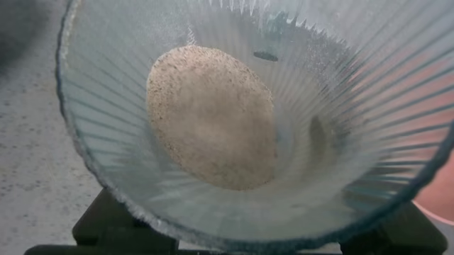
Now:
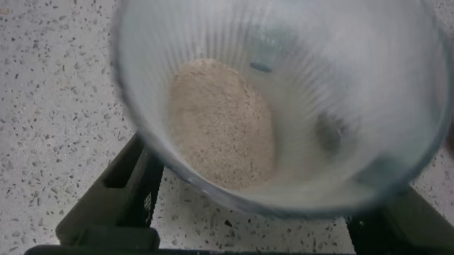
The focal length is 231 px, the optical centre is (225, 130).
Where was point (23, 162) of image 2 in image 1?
[57, 186]
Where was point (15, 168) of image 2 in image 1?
[52, 190]
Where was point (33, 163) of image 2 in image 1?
[64, 187]
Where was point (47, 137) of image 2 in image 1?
[73, 169]
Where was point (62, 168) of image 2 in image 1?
[82, 189]
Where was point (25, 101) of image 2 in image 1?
[58, 145]
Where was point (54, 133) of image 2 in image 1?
[77, 166]
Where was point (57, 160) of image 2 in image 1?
[80, 184]
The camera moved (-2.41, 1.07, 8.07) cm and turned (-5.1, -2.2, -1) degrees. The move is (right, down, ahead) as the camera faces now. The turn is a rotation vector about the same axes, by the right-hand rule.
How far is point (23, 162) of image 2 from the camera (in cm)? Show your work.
Same point in image 1: (57, 186)
Lens distortion: small
Corrected for the turn = (57, 186) rotated by (5.1, 2.2, 1) degrees = (72, 161)
Parallax in x = 72 - 23 = 49 px
Pixels from centre = 72 - 225 = -153 px
Depth = (focal length × move right - pixels from centre × move ahead) / parallax = (231 × (-2.41) - (-153) × 8.07) / 49 = (-556.71 - (-1234.71)) / 49 = 678 / 49 = 13.8 cm
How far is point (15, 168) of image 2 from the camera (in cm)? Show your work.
Same point in image 1: (52, 190)
Lens distortion: small
Corrected for the turn = (52, 190) rotated by (5.1, 2.2, 1) degrees = (68, 164)
Parallax in x = 68 - 15 = 53 px
Pixels from centre = 68 - 225 = -157 px
Depth = (focal length × move right - pixels from centre × move ahead) / parallax = (231 × (-2.41) - (-157) × 8.07) / 53 = (-556.71 - (-1266.99)) / 53 = 710.28 / 53 = 13.4 cm
